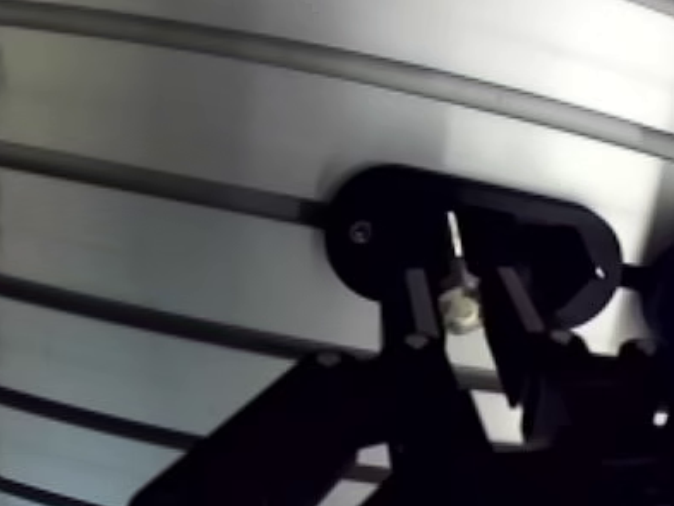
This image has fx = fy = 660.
Tell me the distance from the camera to the black oval holder at (376, 222).
approximately 20.6cm
In terms of distance to the camera, which is greater: pixel (589, 7) or pixel (95, 350)?
pixel (95, 350)
Depth of pixel (24, 4) from the viewer?
approximately 19.8cm
